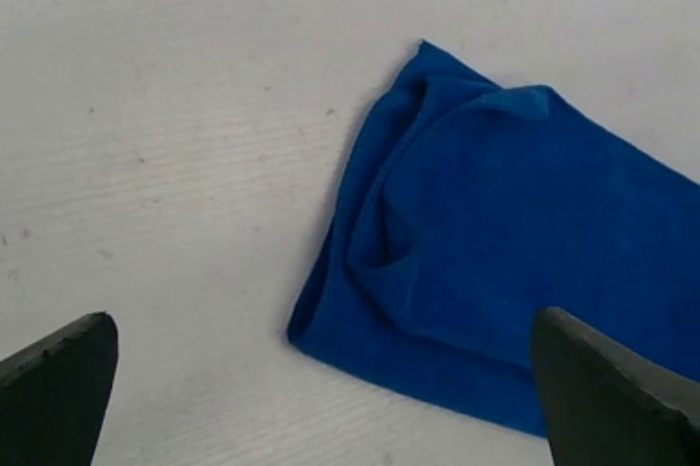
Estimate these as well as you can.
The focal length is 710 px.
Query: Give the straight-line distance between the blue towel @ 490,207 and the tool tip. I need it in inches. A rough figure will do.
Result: 9
